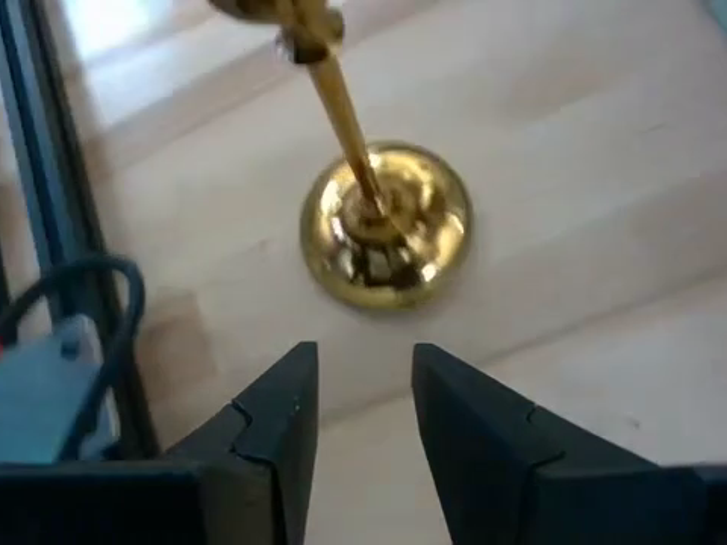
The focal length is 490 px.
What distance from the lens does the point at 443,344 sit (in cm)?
20.1

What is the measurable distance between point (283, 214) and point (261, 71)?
3.11 inches

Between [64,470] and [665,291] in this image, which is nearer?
[64,470]

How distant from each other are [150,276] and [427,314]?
0.135 meters

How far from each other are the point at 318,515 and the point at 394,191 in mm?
137

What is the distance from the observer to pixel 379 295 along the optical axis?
0.674 ft

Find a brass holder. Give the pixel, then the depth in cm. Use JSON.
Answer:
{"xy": [385, 224], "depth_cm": 20.5}

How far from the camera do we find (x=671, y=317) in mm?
195

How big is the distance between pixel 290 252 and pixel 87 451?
12.1 centimetres

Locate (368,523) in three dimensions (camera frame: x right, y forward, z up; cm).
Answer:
(0.2, 19.5, -10.0)

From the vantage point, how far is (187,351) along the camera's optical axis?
22.4 centimetres

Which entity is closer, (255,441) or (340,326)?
(255,441)

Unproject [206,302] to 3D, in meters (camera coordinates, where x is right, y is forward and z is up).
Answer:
(-0.075, 0.229, -0.014)

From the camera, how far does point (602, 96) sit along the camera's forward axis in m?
0.212

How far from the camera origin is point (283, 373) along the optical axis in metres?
0.087

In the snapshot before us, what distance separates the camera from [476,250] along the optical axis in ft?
0.676

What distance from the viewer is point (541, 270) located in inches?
7.95

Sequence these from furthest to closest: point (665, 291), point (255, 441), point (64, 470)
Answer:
1. point (665, 291)
2. point (255, 441)
3. point (64, 470)
